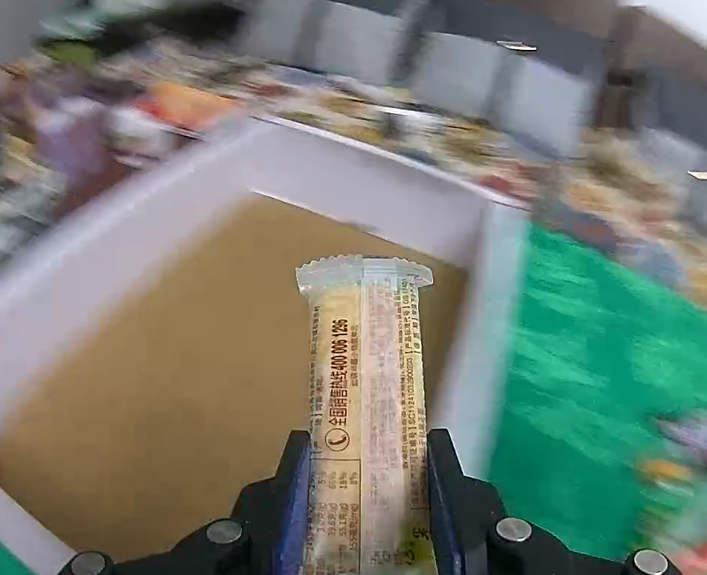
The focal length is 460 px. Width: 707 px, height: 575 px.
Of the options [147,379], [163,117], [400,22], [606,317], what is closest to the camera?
[147,379]

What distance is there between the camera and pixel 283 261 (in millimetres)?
470

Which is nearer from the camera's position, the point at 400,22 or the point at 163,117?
the point at 163,117

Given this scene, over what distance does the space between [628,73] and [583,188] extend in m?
0.523

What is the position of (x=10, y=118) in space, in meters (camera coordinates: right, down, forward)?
(-0.679, -0.352, 0.676)

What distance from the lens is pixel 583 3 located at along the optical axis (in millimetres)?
1118

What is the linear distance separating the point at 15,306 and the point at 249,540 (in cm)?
28.9

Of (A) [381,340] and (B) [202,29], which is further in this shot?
(B) [202,29]

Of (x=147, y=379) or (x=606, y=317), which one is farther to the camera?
(x=606, y=317)

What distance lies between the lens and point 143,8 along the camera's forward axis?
1.238m

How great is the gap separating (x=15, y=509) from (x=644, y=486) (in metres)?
0.483

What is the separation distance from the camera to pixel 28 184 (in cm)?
53.5

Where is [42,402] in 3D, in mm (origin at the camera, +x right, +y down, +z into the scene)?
(-241, 83, 286)

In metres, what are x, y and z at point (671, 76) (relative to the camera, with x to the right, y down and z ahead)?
(0.973, -0.682, 1.061)

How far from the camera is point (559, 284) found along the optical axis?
556 millimetres

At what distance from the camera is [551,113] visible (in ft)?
3.832

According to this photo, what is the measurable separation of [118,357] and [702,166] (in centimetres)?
151.5

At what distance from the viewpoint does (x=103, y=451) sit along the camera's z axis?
10.87 inches

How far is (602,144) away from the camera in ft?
3.791

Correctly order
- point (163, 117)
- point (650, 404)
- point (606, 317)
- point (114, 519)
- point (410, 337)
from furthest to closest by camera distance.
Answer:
point (163, 117)
point (606, 317)
point (650, 404)
point (114, 519)
point (410, 337)

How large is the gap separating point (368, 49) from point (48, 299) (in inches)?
49.02

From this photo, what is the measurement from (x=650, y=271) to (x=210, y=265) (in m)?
0.859

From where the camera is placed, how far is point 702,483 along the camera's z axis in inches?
13.28
